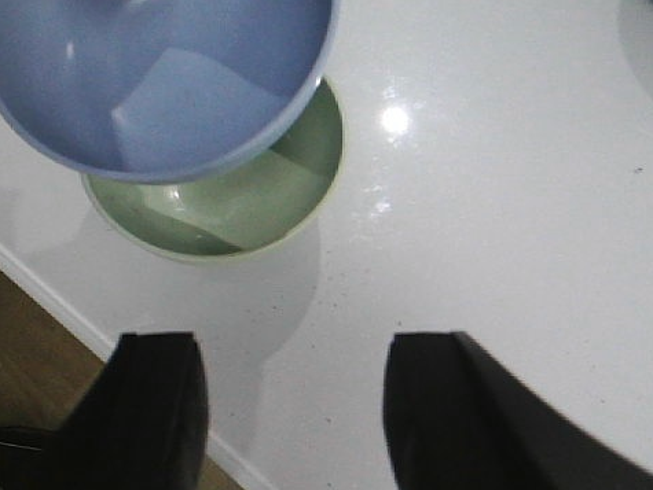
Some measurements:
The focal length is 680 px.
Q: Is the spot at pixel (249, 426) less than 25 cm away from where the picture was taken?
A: No
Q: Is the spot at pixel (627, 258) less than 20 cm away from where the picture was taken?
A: No
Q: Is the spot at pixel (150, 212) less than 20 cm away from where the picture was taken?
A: No
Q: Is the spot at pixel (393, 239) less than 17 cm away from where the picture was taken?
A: No
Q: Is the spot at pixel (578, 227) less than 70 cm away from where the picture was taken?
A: Yes
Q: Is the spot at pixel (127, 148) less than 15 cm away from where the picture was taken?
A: No
